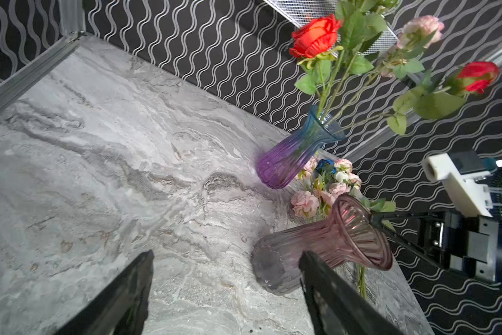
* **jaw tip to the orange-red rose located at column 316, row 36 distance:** 0.35 metres
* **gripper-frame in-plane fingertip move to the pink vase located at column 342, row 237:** 0.15 metres to the right, 0.11 metres down
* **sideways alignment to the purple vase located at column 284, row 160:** 0.14 metres to the right
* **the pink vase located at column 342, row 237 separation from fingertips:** 0.21 metres
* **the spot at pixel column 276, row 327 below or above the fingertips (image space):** below
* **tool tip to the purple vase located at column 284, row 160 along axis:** 0.37 metres
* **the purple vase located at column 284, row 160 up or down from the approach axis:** down
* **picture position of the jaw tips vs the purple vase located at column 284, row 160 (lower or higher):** lower
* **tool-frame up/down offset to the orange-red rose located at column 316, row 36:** 0.12 metres up
